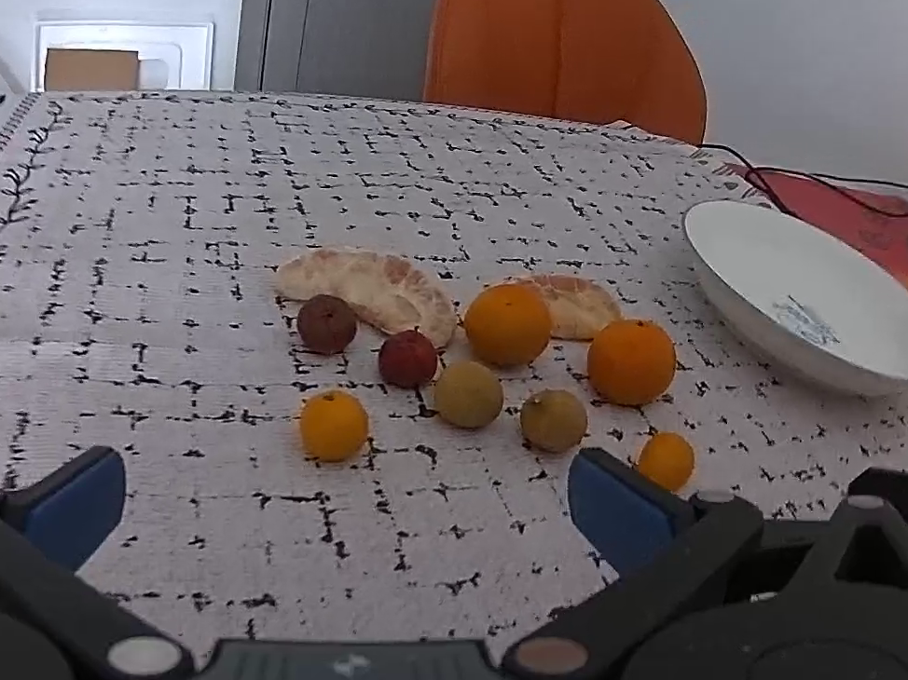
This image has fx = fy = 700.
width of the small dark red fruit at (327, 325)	2.5 cm.
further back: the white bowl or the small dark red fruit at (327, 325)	The white bowl.
